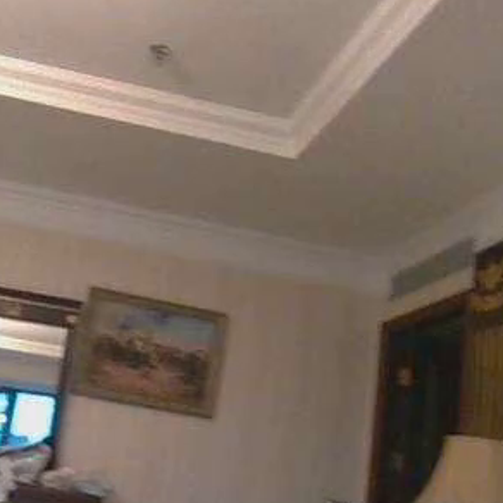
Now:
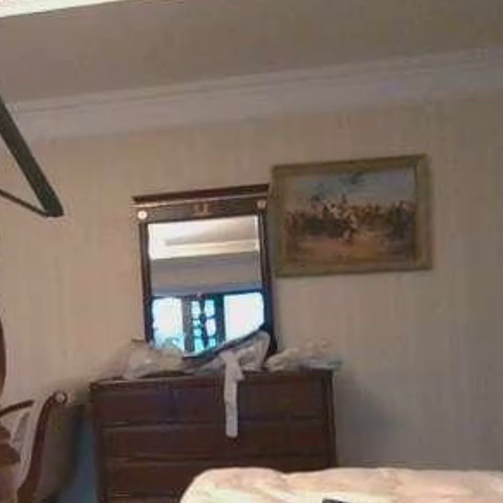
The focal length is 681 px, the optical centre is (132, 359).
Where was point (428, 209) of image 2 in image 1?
[219, 363]
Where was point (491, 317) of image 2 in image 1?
[254, 475]
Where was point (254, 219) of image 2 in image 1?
[62, 331]
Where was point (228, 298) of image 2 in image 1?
[22, 397]
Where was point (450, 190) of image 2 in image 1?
[241, 351]
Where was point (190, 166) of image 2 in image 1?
[11, 264]
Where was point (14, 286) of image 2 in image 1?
out of view
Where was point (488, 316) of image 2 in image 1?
[252, 473]
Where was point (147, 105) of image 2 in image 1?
out of view
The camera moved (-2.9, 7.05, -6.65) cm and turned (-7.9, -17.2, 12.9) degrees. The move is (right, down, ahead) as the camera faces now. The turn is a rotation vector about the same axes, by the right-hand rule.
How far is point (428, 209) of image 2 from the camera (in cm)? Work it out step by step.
Same point in image 1: (219, 363)
Lens distortion: small
With the camera's turn undone = (219, 363) rotated by (7.9, 17.2, -12.9) degrees = (430, 218)
Shift in y = 218 − 209 = 9 px, too small to triangulate
Depth by eye ≈ 361.7 cm
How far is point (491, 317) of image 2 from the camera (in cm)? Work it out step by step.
Same point in image 1: (254, 475)
Lens distortion: small
With the camera's turn undone = (254, 475) rotated by (7.9, 17.2, -12.9) degrees = (495, 330)
Shift in y = 330 − 317 = 13 px
Pixels from centre = 330 − 359 = -29 px
Depth = (focal length × move down − pixels from centre × move ahead) ÷ shift = (681 × 7.05 − (-29) × (-6.65)) ÷ 13 = (4801.05 − 192.85) ÷ 13 = 4608.2 ÷ 13 = 354.5 cm
